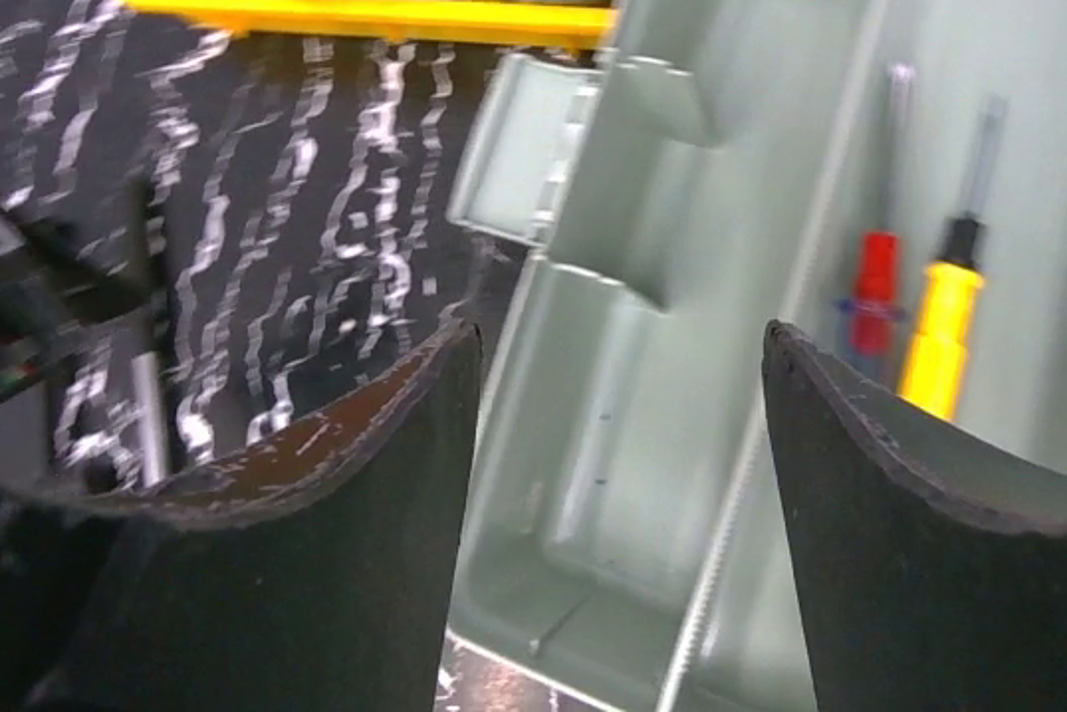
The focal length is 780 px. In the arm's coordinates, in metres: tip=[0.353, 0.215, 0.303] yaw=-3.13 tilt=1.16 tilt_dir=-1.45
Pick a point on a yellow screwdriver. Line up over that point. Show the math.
Yellow screwdriver: pixel (943, 344)
Spot straight below the gripper: (764, 421)
Error right in the picture ≈ 0.074 m
Error up in the picture ≈ 0.016 m
Picture right, in the arm's axes = (cos(yaw), sin(yaw)) = (cos(-3.13), sin(-3.13)) = (-1.000, -0.012)
Picture up, in the arm's axes = (-sin(yaw), cos(yaw)) = (0.012, -1.000)
Move = error right × picture right + error up × picture up = 0.074 × (-1.000, -0.012) + 0.016 × (0.012, -1.000) = (-0.074, -0.017) m
Target = tip + move = (0.353, 0.215) + (-0.074, -0.017) = (0.279, 0.198) m
Distance to move = √((-0.074)² + (-0.017)²) = 0.076 m
Lined up already (within 0.02 m)? 0.076 ≥ 0.02, so no
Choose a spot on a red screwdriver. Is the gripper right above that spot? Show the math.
Red screwdriver: pixel (873, 296)
Spot straight below the gripper: (764, 421)
Error right in the picture ≈ 0.053 m
Error up in the picture ≈ 0.032 m
Picture right, in the arm's axes = (cos(yaw), sin(yaw)) = (cos(-3.13), sin(-3.13)) = (-1.000, -0.012)
Picture up, in the arm's axes = (-sin(yaw), cos(yaw)) = (0.012, -1.000)
Move = error right × picture right + error up × picture up = 0.053 × (-1.000, -0.012) + 0.032 × (0.012, -1.000) = (-0.053, -0.033) m
Target = tip + move = (0.353, 0.215) + (-0.053, -0.033) = (0.300, 0.182) m
Distance to move = √((-0.053)² + (-0.033)²) = 0.062 m
Lined up (within 0.02 m)? 0.062 ≥ 0.02, so no
